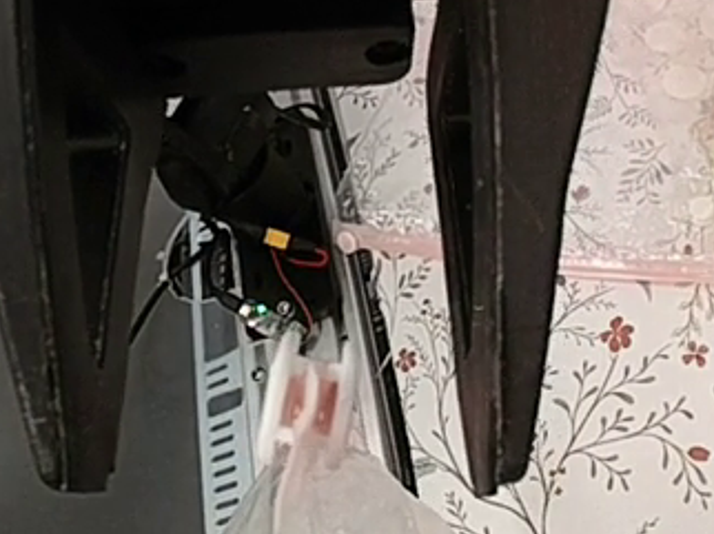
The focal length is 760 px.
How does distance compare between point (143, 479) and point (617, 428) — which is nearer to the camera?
point (617, 428)

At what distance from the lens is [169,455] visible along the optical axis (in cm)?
50.2

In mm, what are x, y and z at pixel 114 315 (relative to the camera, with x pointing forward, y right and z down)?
(103, -34, 7)

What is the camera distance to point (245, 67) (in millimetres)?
131

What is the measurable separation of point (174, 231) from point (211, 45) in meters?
0.50

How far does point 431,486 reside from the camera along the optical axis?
41.3 centimetres

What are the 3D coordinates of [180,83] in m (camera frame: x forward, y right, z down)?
(0.133, -0.032, -0.034)

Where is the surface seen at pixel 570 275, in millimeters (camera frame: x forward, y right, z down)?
(435, 126, 6)

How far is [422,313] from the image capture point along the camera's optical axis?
0.47m

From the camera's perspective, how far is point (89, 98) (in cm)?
10.1

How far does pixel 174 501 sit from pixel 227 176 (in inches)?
8.65

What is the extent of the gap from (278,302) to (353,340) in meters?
0.06

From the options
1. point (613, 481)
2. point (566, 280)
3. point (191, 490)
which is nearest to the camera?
point (613, 481)

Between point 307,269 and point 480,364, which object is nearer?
point 480,364

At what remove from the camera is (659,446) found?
36.6 centimetres

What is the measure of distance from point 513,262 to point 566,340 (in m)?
0.35

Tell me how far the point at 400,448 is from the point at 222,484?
0.403 feet

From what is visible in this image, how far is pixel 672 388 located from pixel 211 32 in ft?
1.10

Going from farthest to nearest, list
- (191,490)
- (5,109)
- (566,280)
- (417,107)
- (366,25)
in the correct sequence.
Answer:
(417,107) > (191,490) > (566,280) > (366,25) > (5,109)

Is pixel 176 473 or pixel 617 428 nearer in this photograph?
pixel 617 428

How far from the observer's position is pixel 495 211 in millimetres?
80

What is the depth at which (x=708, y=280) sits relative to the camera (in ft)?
1.28

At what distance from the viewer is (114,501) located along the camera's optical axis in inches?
19.72
